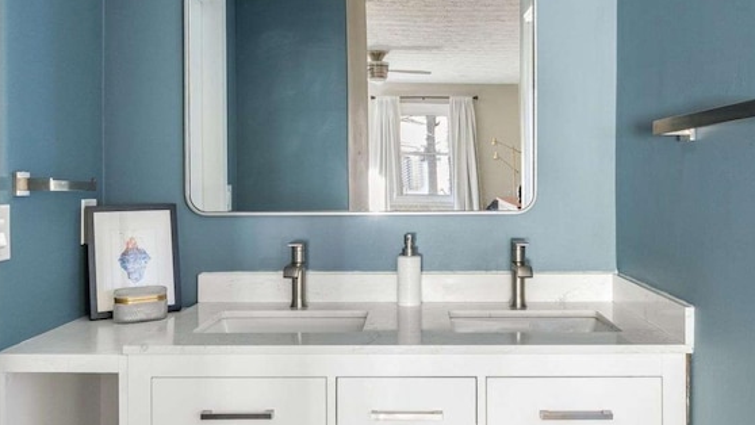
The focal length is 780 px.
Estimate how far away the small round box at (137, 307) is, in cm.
197.3
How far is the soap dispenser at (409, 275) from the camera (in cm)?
211.3
